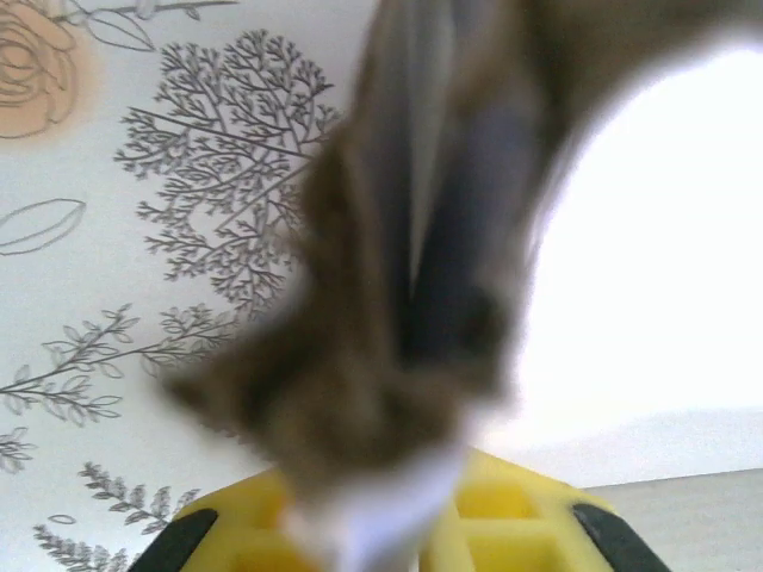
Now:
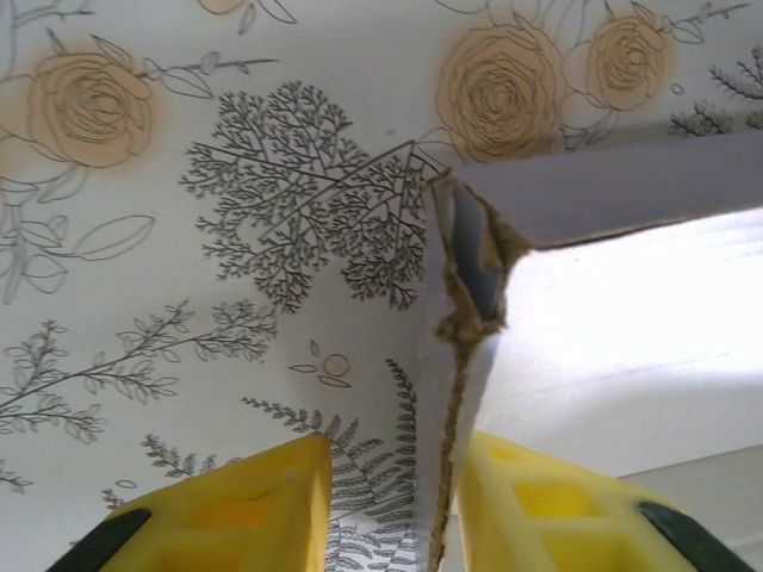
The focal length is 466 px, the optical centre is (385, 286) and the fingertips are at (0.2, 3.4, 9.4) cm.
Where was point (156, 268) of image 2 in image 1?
[90, 265]
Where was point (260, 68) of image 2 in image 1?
[213, 13]
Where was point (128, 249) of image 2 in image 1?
[52, 241]
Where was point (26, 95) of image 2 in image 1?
out of view
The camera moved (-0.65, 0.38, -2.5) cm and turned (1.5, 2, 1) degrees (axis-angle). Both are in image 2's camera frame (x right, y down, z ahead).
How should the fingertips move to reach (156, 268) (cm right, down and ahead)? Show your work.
Match in image 1: (90, 265)
Lens distortion: small
With the camera's turn undone = (90, 265) rotated by (-1.5, -2, -1) degrees = (67, 282)
Disparity in x = 67 - 156 = -89 px
Pixels from centre = 67 - 385 = -318 px
Depth = (focal length * move right - pixels from centre * move ahead) / disparity = (466 * (-0.65) - (-318) * (-2.5)) / (-89) = (-302.9 - 795) / (-89) = -1097.9 / (-89) = 12.3 cm
Right of the camera = (x - centre x) * depth / focal length = (156 - 385) * 12.3 / 466 = -6.0 cm
Down from the camera = (y - centre y) * depth / focal length = (268 - 286) * 12.3 / 466 = -0.5 cm
From the fingertips = (right, down, depth) - fingertips = (-6.0, -0.5, 12.3) - (0.2, 3.4, 9.4) = (-6.2, -3.9, 2.9) cm
Between the fingers? no
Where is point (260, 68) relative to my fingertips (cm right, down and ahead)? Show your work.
Match in image 1: (213, 13)
Lens distortion: small
With the camera's turn undone = (213, 13) rotated by (-1.5, -2, -1) degrees = (192, 29)
Disparity in x = 192 - 260 = -68 px
Pixels from centre = 192 - 385 = -193 px
Depth = (focal length * move right - pixels from centre * move ahead) / disparity = (466 * (-0.65) - (-193) * (-2.5)) / (-68) = (-302.9 - 482.5) / (-68) = -785.4 / (-68) = 11.5 cm
Right of the camera = (x - centre x) * depth / focal length = (260 - 385) * 11.5 / 466 = -3.1 cm
Down from the camera = (y - centre y) * depth / focal length = (68 - 286) * 11.5 / 466 = -5.4 cm
From the fingertips = (right, down, depth) - fingertips = (-3.1, -5.4, 11.5) - (0.2, 3.4, 9.4) = (-3.3, -8.8, 2.1) cm
Between the fingers? no
